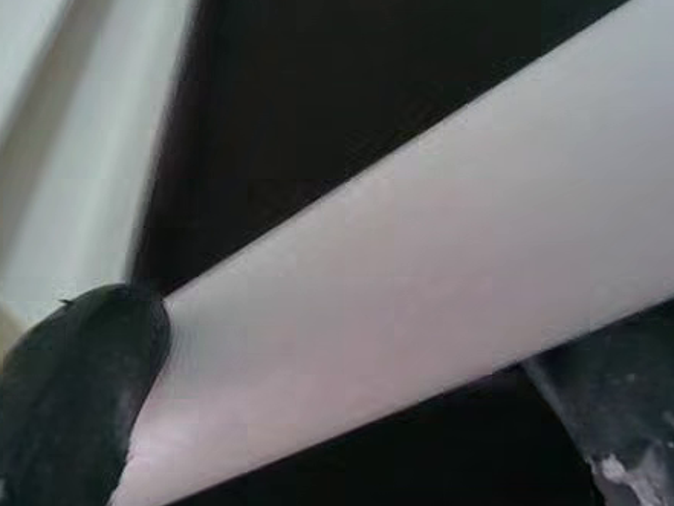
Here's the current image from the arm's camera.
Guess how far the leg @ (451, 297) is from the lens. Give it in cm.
The estimated depth of the leg @ (451, 297) from the camera is 7.8 centimeters.
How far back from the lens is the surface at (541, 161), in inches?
Along the camera's viewing axis, the surface at (541, 161) is 2.8 inches out.
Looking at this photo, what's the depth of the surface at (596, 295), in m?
The distance between the lens and the surface at (596, 295) is 0.073 meters.
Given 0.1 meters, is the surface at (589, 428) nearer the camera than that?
yes
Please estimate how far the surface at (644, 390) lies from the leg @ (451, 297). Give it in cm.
The straight-line distance between the surface at (644, 390) and the leg @ (451, 297) is 2.3 centimeters.
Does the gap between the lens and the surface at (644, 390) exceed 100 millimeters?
no
